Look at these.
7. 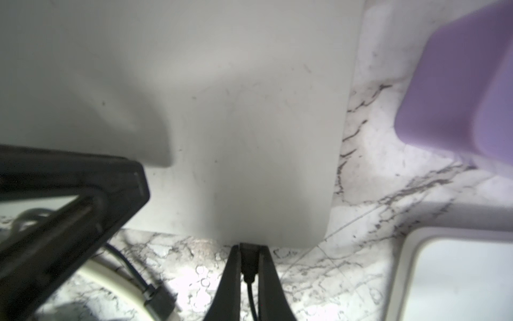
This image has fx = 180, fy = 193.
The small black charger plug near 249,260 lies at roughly 3.5 in from the camera.
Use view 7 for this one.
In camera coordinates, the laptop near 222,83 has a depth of 2.9 in.
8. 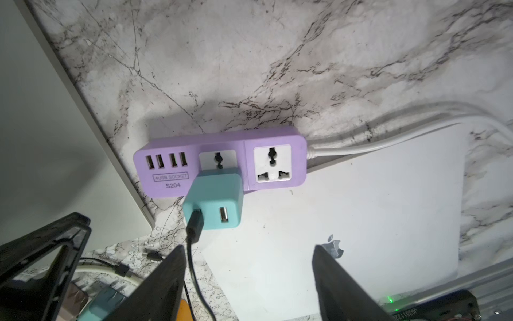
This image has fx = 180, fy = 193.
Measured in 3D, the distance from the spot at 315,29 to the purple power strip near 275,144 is 4.0 in.
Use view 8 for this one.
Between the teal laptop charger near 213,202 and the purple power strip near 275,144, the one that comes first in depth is the teal laptop charger.
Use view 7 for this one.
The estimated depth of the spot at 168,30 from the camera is 2.7 in.
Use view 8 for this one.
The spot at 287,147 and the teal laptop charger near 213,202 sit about 3.1 in from each other.
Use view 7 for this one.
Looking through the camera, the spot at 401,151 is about 3.2 in away.
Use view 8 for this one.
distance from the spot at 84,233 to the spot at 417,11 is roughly 13.0 in
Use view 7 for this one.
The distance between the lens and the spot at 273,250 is 3.7 in.
